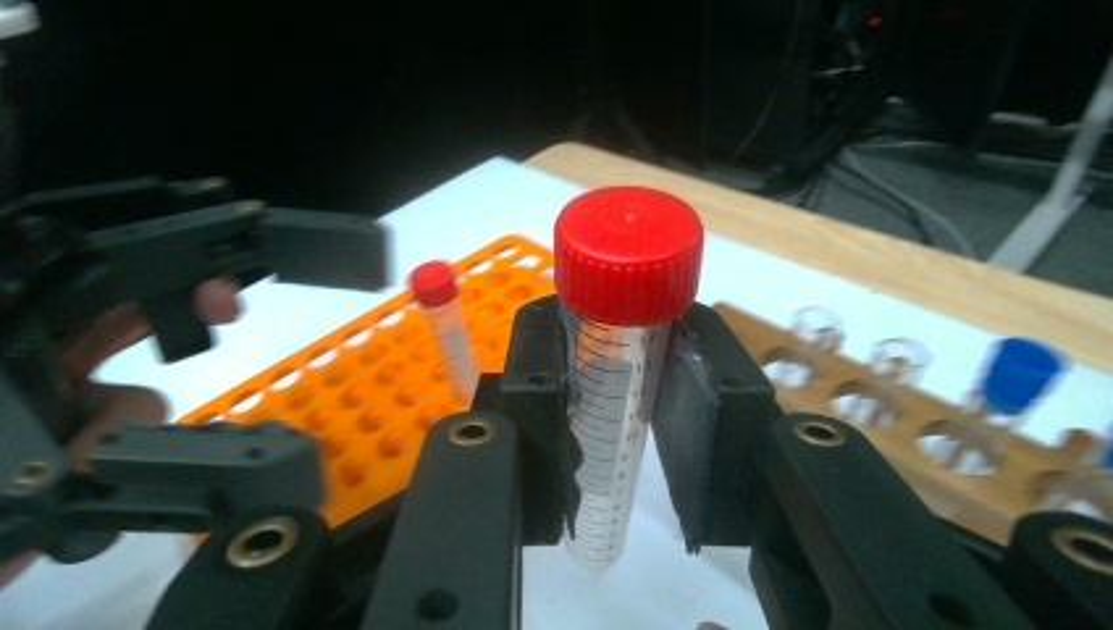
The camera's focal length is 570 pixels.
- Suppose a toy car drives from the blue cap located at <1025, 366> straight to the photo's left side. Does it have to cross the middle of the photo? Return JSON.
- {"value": "yes"}
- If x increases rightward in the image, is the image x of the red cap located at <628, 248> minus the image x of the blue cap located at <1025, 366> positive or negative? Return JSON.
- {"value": "negative"}
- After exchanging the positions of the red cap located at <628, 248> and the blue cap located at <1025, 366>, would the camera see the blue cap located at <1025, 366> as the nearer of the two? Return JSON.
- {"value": "yes"}
